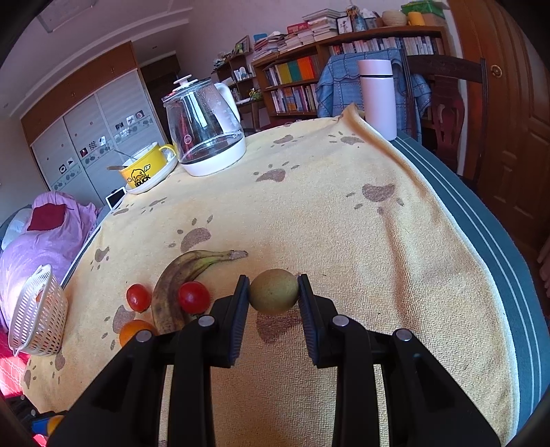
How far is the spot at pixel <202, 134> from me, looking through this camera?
Approximately 363 millimeters
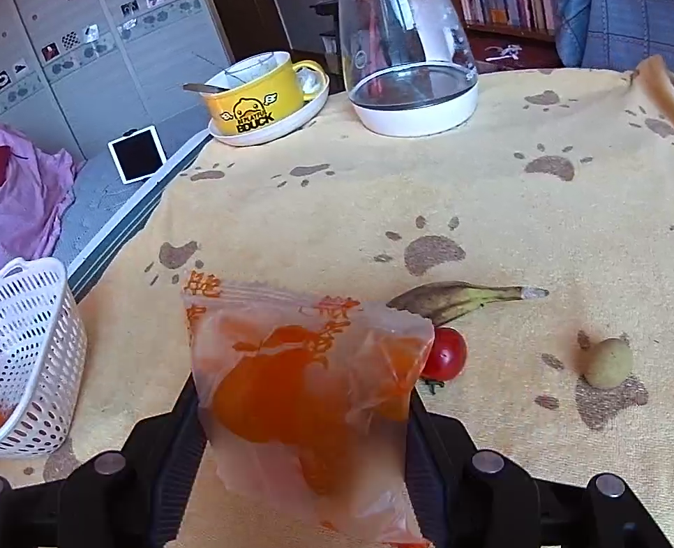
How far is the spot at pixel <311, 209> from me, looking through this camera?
Approximately 373 millimeters
